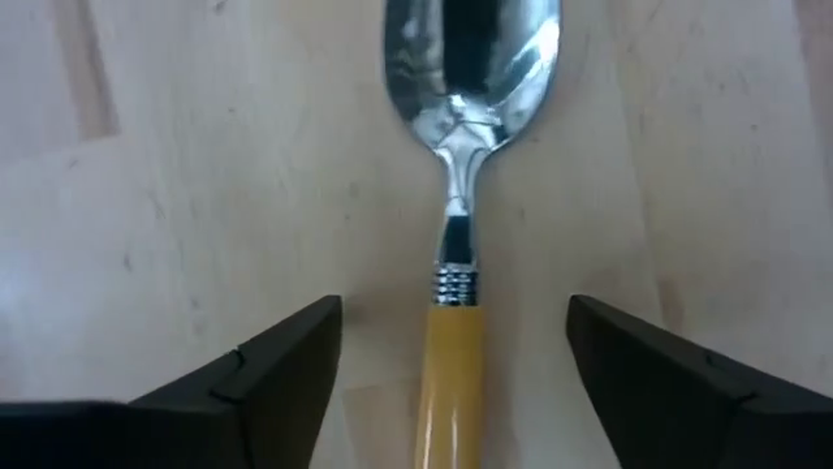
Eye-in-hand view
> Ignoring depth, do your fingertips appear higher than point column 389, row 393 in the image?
Yes.
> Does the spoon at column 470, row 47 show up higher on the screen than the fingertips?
Yes.
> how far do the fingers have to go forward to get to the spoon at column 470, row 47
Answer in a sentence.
Depth-wise, along the approach, the spoon at column 470, row 47 lies in front of the fingers by 1.2 cm.
